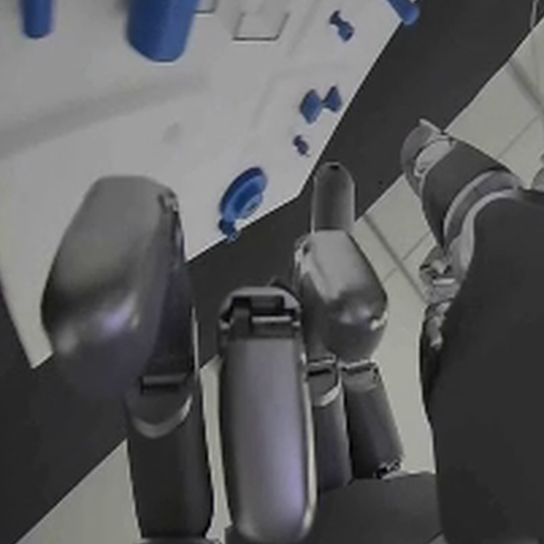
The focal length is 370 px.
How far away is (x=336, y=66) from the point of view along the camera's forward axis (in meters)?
0.34

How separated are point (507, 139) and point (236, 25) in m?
1.62

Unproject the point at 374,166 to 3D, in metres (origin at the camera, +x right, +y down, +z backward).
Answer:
(0.240, -0.206, -0.840)

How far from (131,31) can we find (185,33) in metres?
0.03

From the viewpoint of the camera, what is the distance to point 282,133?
380mm

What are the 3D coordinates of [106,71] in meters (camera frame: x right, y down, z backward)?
(-0.095, -0.082, -0.186)

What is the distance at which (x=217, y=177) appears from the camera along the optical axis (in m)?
0.35

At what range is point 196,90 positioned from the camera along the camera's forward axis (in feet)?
0.80

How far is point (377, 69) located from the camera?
435mm

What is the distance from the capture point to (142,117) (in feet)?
0.74

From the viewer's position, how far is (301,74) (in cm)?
31.6

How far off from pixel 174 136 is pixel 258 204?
17.4 centimetres

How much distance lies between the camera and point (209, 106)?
0.873 ft

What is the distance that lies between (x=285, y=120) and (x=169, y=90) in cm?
16.2

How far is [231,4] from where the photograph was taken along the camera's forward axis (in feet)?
0.62

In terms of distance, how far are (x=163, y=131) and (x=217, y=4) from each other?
84 mm

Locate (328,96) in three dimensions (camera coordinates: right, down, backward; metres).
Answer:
(0.054, -0.149, -0.370)
